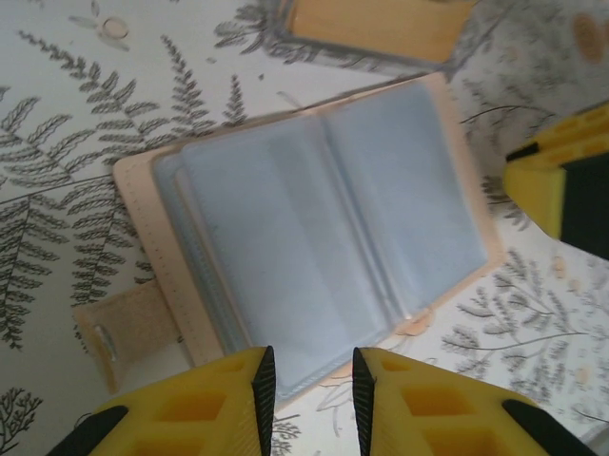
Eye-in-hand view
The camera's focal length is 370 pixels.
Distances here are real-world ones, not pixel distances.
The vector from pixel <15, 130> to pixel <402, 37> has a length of 15.5 centimeters.
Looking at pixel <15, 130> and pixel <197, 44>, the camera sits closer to pixel <15, 130>.
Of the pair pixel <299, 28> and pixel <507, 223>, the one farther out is pixel <507, 223>.
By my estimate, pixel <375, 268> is 15.5 centimeters from the camera.
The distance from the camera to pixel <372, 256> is 15.5 centimeters.
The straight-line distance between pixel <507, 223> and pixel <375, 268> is 10.2 centimeters.
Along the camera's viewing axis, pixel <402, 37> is 16.7 centimeters out.
